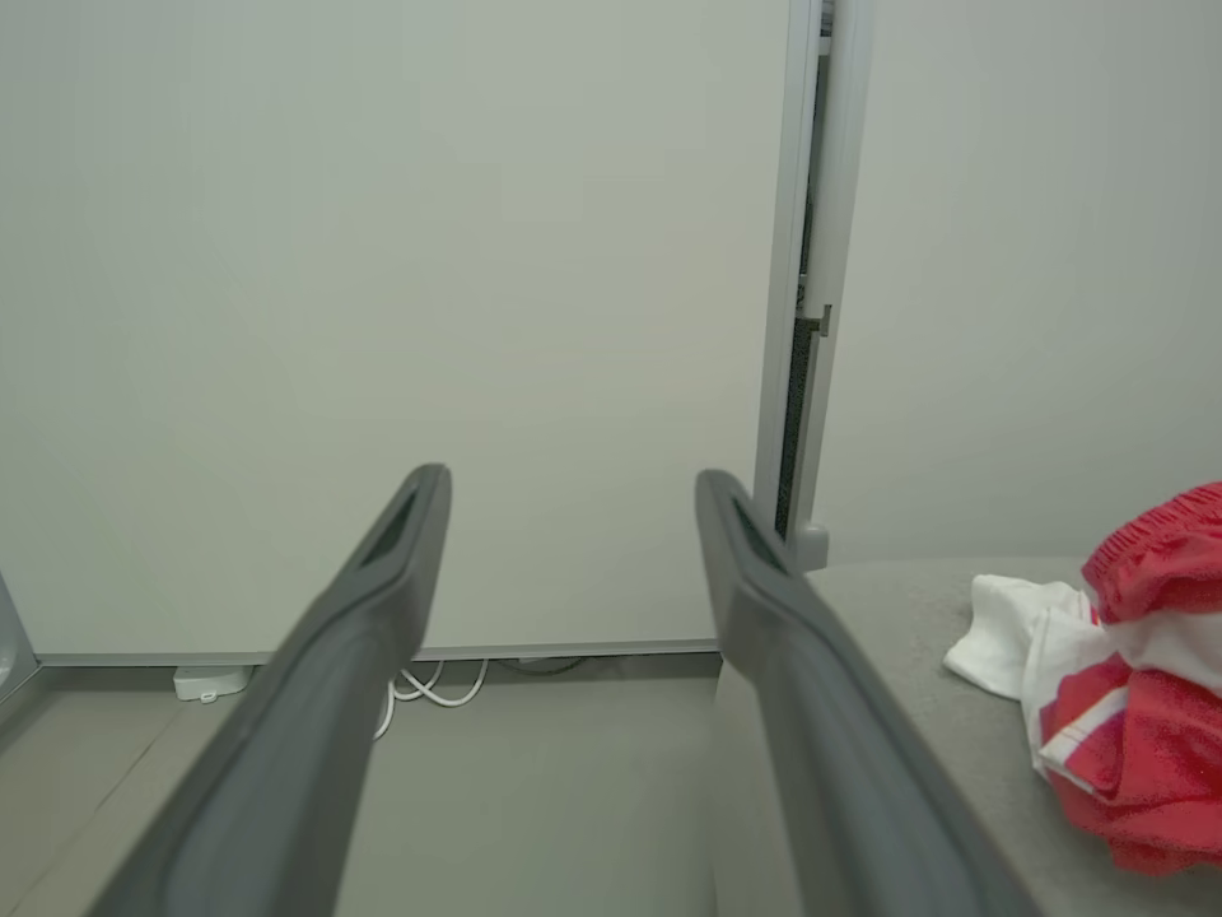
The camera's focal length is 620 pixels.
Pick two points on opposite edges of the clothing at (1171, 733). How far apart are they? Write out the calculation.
Physical span ≈ 13.9 cm
Edges: (1171, 499), (1171, 873)
Apparent span = 873 − 499 = 374 px
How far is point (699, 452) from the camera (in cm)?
71.2
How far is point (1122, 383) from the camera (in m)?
0.674
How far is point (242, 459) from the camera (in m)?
0.710
